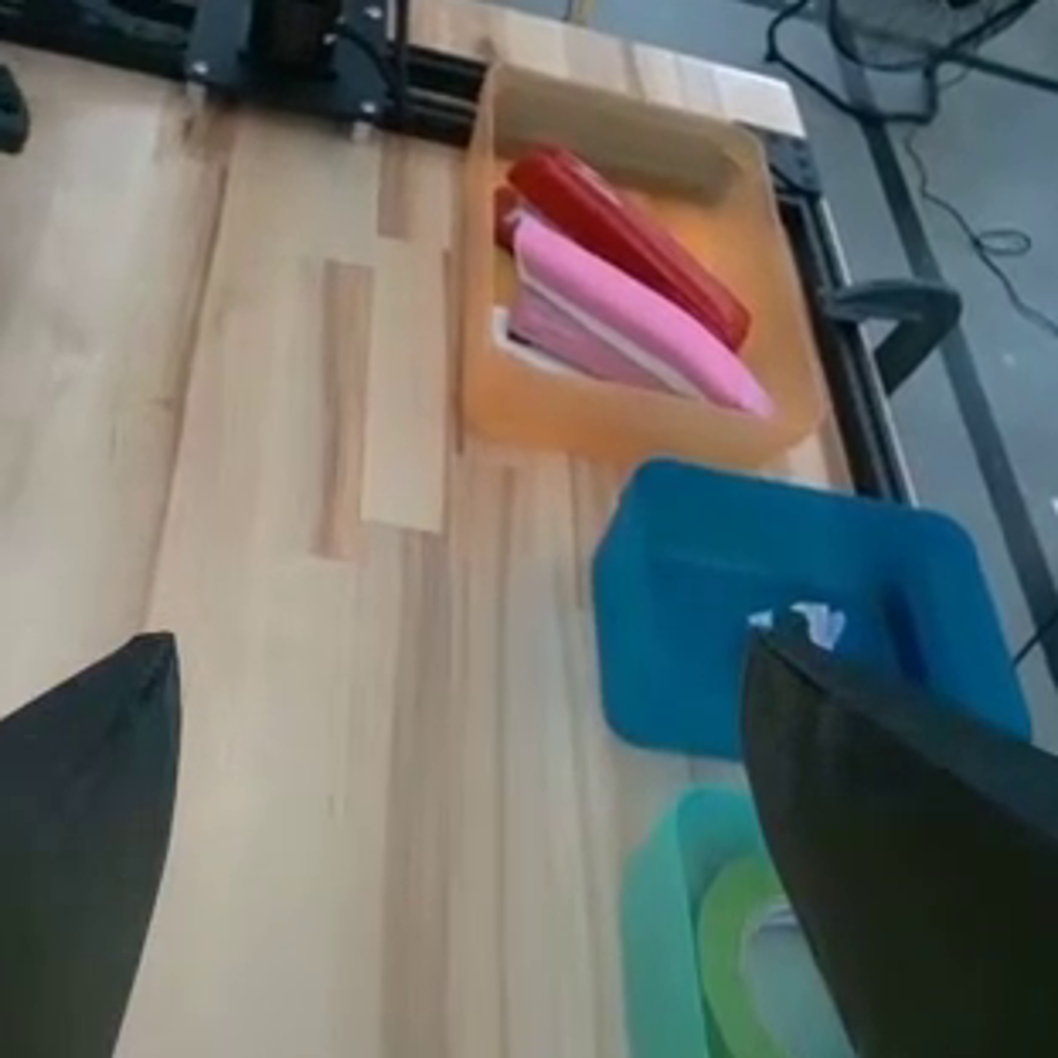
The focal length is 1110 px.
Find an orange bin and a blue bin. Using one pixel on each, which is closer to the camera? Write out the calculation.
Orange bin: at (675, 158), depth ≈ 72.5 cm
Blue bin: at (729, 549), depth ≈ 57.0 cm
Depths: 57.0 < 72.5
Closer: blue bin
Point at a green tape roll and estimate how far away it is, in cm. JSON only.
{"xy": [743, 903], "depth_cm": 45.1}
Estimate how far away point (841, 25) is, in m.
2.67
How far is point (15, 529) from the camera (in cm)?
49.7
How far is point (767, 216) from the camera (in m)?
0.68
